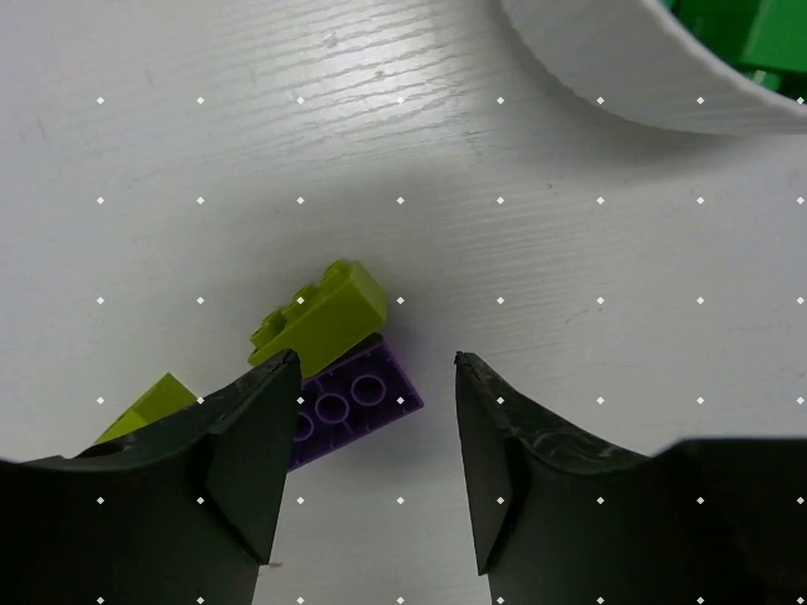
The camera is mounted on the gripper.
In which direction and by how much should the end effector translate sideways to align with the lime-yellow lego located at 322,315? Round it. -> 2 cm to the left to line up with the lime-yellow lego located at 322,315.
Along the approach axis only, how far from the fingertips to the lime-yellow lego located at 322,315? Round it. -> Approx. 2 cm.
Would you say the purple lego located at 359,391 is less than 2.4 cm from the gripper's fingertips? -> Nope
